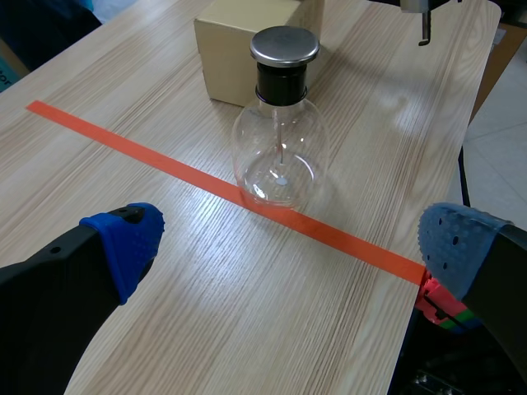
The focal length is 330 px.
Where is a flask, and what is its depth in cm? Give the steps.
Location: (278, 132)
Opposite edges: (280, 26), (280, 206)
Size in the image = 206 − 26 = 180 px
True size ≈ 15.6 cm
Depth = focal length × true size ÷ size in the image = 330 × 15.6 ÷ 180 = 28.6 cm
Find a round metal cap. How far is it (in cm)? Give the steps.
Location: (282, 47)
Opposite edges: (250, 46), (319, 46)
Size in the image = 319 − 250 = 69 px
True size ≈ 4.6 cm
Depth = focal length × true size ÷ size in the image = 330 × 4.6 ÷ 69 = 22.0 cm
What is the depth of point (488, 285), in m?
0.08
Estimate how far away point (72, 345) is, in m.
0.07
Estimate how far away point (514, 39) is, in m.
0.65
